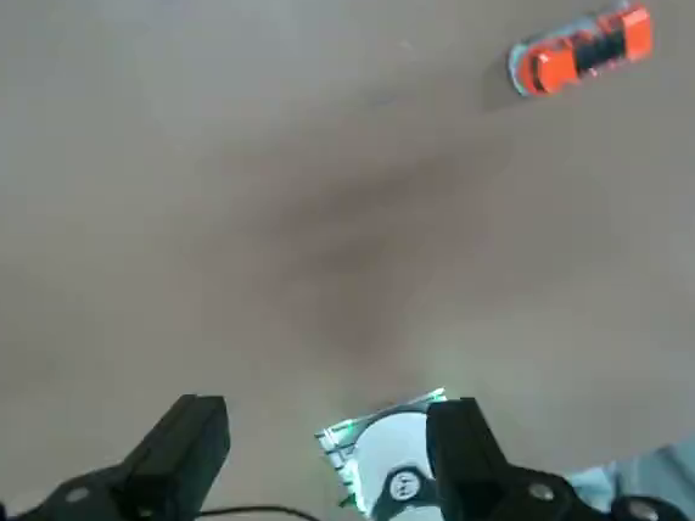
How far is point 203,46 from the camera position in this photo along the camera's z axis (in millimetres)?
452

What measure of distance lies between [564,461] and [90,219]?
78.9 centimetres

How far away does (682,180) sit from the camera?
21.69 inches

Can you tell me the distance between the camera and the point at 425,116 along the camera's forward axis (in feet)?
1.628

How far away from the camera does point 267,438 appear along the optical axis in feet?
2.277

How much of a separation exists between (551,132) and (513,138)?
45 millimetres

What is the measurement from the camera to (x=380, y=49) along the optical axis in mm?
463

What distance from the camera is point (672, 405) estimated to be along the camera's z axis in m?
0.729

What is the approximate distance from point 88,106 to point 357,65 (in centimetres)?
27.0

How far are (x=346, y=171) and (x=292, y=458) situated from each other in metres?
0.454

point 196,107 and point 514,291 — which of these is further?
point 514,291

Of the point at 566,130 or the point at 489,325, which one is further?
the point at 489,325

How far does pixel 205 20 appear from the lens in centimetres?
44.2

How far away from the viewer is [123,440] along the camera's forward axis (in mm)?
673

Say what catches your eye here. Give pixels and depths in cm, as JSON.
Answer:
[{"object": "bus", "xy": [583, 50], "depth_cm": 42.3}]

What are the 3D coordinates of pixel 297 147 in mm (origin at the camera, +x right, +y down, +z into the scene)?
(-53, -120, 502)

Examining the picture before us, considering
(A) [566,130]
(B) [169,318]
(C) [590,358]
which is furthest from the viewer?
(C) [590,358]

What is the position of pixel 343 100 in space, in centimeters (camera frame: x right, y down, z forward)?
(-0.3, -16.5, 48.3)
